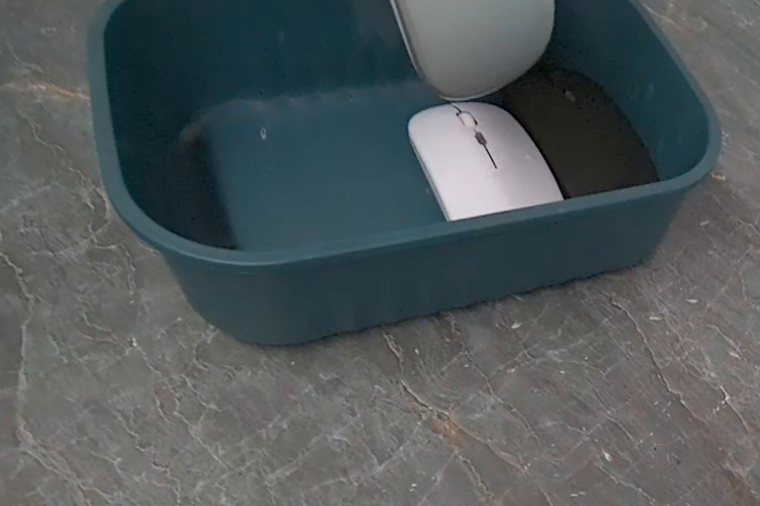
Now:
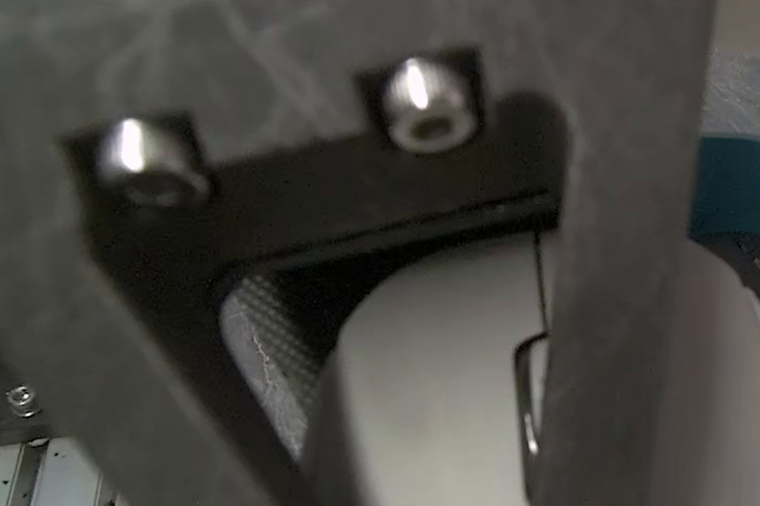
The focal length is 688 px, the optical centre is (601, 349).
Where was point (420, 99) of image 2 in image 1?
out of view
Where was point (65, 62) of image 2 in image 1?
out of view
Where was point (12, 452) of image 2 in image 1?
out of view
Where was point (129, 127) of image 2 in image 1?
out of view
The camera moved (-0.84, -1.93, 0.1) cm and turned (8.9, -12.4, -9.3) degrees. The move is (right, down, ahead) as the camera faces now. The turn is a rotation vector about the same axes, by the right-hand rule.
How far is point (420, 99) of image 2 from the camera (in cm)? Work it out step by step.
Same point in image 1: out of view, so can't triangulate
Depth ≈ 5.1 cm
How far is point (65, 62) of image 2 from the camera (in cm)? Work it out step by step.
Same point in image 1: out of view, so can't triangulate
Depth ≈ 4.8 cm
